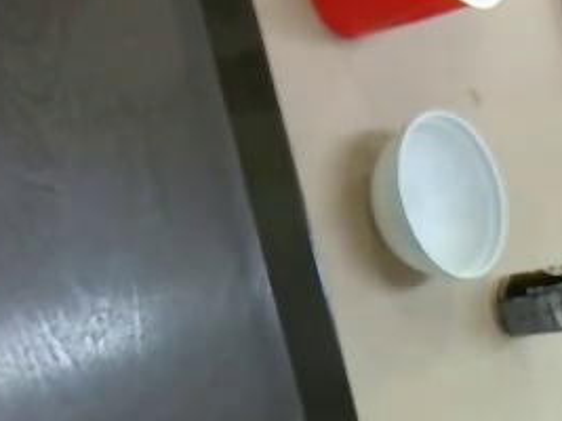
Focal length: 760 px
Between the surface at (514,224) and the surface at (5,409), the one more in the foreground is the surface at (5,409).
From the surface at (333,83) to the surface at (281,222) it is 12.7 cm.
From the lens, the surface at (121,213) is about 38.1 cm away.
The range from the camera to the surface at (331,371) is 42.3 cm.
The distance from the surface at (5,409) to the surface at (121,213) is 11.4 cm.
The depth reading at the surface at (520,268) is 61.3 cm.
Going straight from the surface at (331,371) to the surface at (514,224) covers 27.1 cm.
